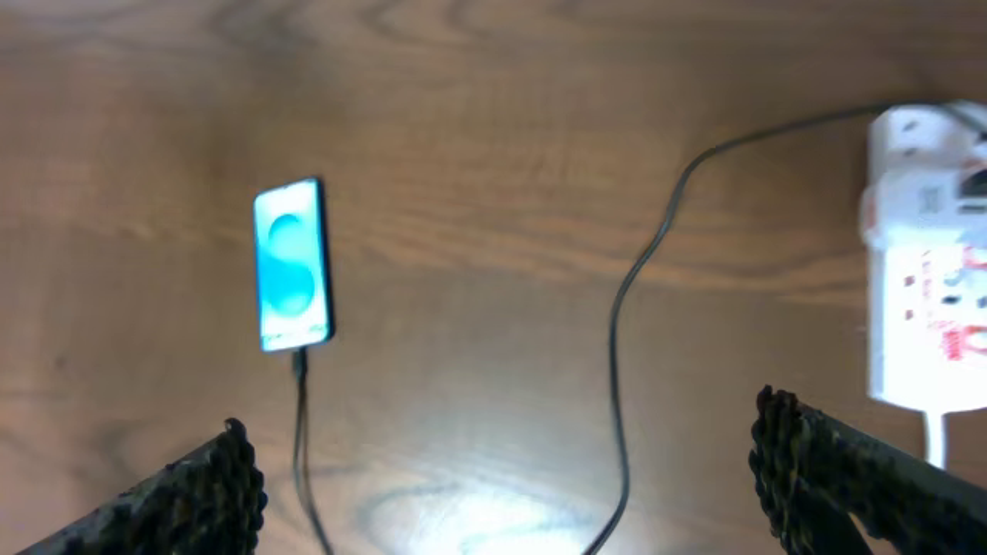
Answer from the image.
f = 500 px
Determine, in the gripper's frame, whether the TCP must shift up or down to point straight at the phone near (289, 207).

Down.

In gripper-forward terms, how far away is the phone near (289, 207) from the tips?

15.5 inches.

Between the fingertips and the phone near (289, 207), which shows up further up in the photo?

The phone near (289, 207).

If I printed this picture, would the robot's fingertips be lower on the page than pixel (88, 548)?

No.

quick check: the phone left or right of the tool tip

Left.

